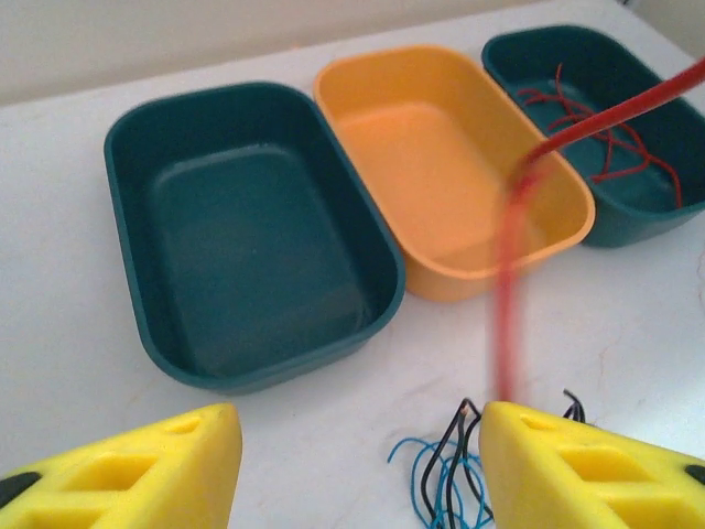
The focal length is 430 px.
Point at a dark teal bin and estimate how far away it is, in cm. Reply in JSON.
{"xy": [266, 267], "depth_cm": 34.1}
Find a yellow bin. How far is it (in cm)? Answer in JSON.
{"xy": [434, 138], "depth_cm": 43.3}
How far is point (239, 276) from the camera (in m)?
0.335
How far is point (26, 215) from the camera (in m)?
0.349
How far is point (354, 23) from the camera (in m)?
0.520
